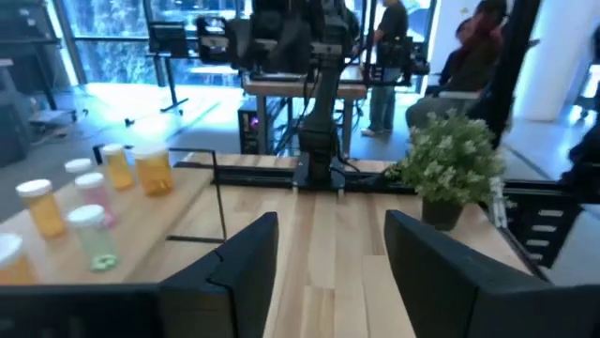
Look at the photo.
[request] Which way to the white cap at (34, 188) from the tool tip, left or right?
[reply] Left, judging by the image.
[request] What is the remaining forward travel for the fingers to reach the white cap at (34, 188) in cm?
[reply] Roughly 18.9 centimetres.
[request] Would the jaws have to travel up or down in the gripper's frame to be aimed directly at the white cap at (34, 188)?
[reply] It's down in the gripper's frame.
